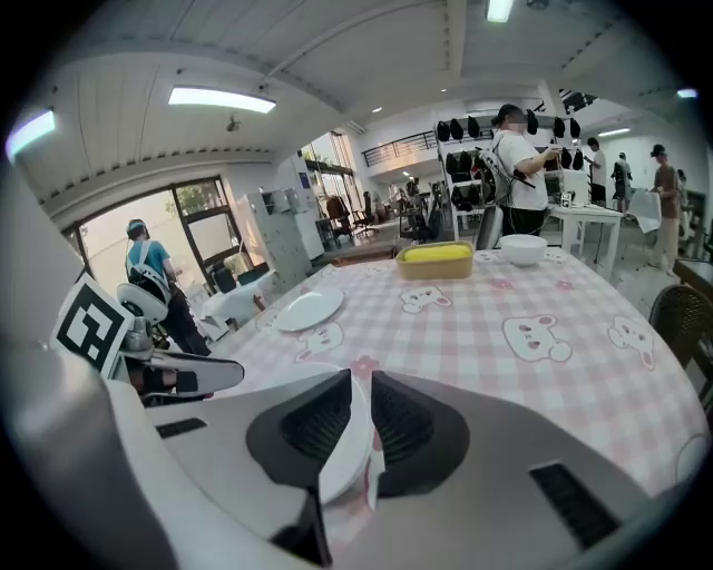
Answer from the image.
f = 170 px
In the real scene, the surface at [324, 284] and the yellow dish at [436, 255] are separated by 31 centimeters, point to point.
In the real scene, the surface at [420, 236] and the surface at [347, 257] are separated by 149 centimeters, point to point.
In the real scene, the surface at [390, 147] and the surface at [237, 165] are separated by 494 centimeters, point to point.
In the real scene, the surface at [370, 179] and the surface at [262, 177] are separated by 412 centimeters, point to point.
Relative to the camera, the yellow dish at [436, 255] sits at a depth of 33 centimeters.
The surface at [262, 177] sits 292 centimeters from the camera.
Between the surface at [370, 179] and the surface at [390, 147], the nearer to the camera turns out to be the surface at [390, 147].
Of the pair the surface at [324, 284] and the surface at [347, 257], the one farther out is the surface at [347, 257].
